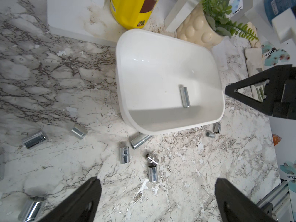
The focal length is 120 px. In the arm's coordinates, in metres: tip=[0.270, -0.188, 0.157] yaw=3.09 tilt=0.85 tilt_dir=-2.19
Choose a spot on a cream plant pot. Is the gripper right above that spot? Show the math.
Cream plant pot: at (199, 30)
Spot straight below the gripper: (113, 160)
Offset right in the image ≈ 0.143 m
Offset up in the image ≈ 0.249 m
Image right, in the arm's axes = (cos(yaw), sin(yaw)) = (cos(3.09), sin(3.09)) = (-0.999, 0.052)
Image up, in the arm's axes = (-sin(yaw), cos(yaw)) = (-0.052, -0.999)
Move = offset right * image right + offset up * image up = 0.143 * (-0.999, 0.052) + 0.249 * (-0.052, -0.999) = (-0.156, -0.241) m
Goal = tip + move = (0.270, -0.188) + (-0.156, -0.241) = (0.114, -0.429) m
Length of the move = sqrt((-0.156)^2 + (-0.241)^2) = 0.287 m
Lined up (within 0.02 m)? 0.287 >= 0.02, so no
